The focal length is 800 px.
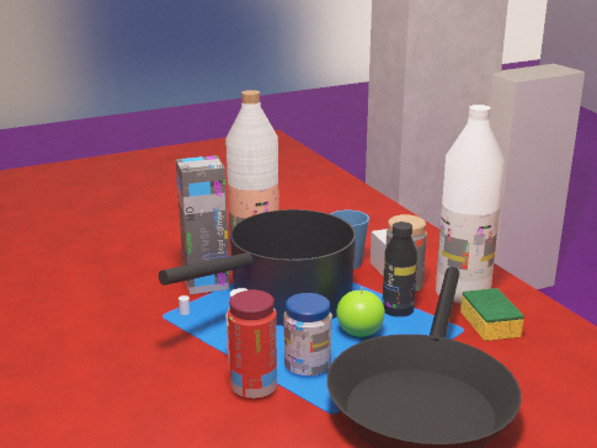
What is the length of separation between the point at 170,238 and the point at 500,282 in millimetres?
616

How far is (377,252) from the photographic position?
1.41m

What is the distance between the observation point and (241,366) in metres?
1.04

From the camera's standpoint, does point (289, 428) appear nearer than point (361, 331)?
Yes

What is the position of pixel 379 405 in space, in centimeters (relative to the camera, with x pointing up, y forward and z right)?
(-23.6, 105.0, 10.5)

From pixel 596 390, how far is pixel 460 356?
17.9 centimetres

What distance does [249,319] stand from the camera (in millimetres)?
1015

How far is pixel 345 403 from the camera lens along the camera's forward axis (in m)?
1.05

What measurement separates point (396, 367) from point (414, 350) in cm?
3.4

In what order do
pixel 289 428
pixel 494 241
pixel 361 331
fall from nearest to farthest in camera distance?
pixel 289 428
pixel 361 331
pixel 494 241

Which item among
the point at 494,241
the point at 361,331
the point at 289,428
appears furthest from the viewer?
the point at 494,241

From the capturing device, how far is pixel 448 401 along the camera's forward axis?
41.73 inches

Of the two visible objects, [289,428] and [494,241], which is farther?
[494,241]

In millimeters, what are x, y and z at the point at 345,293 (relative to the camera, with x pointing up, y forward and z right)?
(-109, 1269, 73)

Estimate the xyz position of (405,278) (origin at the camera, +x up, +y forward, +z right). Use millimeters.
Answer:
(-84, 1244, 163)

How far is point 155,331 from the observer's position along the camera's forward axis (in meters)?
1.23

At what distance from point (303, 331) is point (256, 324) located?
90 millimetres

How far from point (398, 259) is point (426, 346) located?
0.16 meters

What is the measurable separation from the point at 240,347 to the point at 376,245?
45.2cm

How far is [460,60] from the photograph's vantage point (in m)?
2.80

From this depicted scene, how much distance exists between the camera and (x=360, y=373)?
1.10m

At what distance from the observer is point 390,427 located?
1.01 meters
